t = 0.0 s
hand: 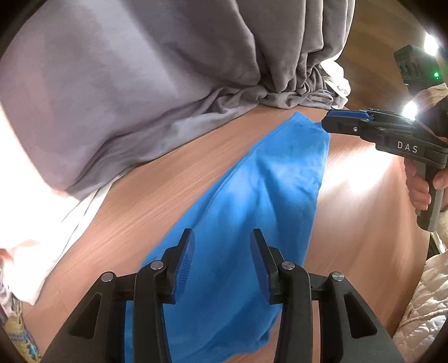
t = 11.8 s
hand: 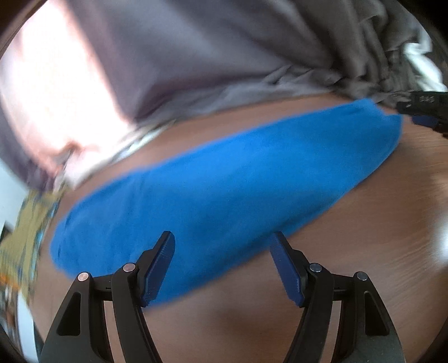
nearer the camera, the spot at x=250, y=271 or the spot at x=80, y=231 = the spot at x=250, y=271
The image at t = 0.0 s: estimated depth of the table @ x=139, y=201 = 266 millimetres
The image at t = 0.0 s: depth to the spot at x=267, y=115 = 377 millimetres
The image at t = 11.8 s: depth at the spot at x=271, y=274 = 125 millimetres
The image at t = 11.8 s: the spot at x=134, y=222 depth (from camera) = 183 millimetres
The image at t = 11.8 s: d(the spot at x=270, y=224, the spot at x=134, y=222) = 151 millimetres
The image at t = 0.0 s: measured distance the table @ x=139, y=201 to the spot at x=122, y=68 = 207 millimetres
